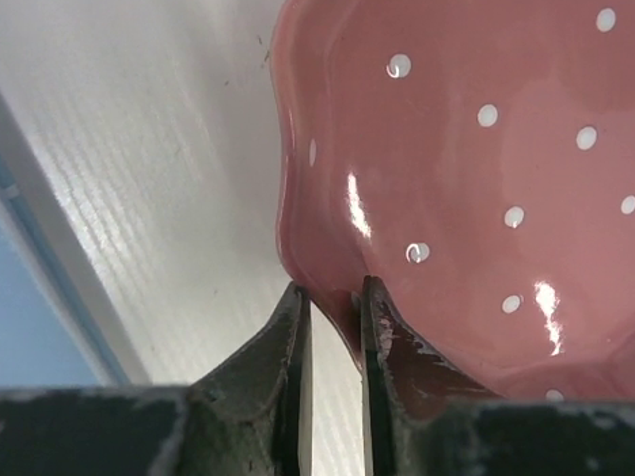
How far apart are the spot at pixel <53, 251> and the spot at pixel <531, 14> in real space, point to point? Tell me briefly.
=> Close to 0.139 m.
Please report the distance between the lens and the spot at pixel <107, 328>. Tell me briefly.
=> Approximately 0.152 m.
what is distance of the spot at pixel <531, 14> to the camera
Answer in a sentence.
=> That's 0.132 m.
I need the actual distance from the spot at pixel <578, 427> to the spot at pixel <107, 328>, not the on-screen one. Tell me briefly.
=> About 0.142 m apart.
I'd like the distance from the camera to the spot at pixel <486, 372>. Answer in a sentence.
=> I'd estimate 0.173 m.
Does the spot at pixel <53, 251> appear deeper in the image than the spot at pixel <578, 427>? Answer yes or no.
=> Yes
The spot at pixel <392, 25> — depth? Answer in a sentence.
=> The spot at pixel <392, 25> sits about 0.127 m away.
